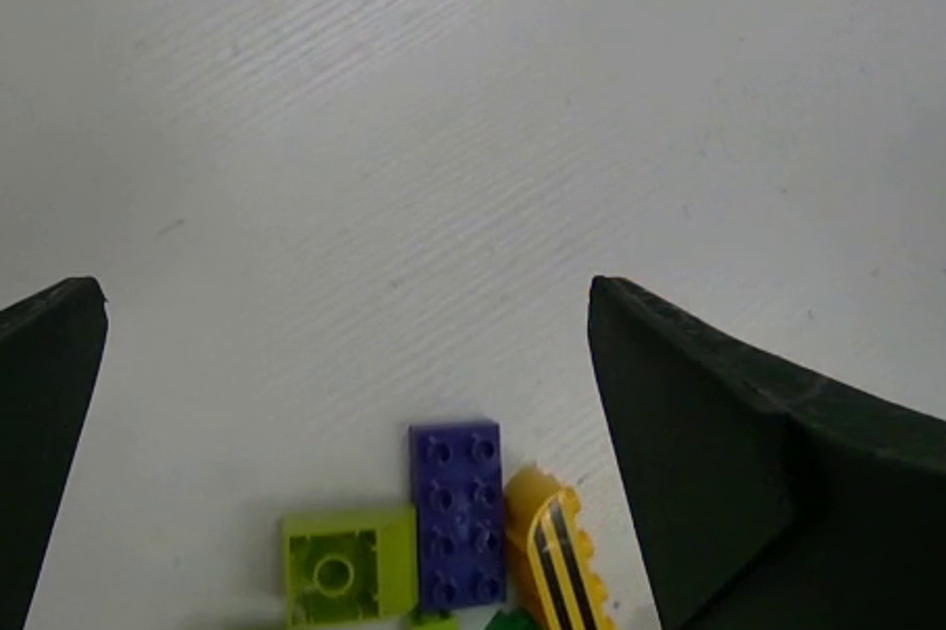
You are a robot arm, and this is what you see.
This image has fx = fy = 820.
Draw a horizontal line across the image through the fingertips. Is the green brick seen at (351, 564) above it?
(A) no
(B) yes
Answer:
A
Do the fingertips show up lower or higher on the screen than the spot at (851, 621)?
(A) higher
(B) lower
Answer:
A
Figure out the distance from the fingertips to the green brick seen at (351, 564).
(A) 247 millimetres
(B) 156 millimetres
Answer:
B
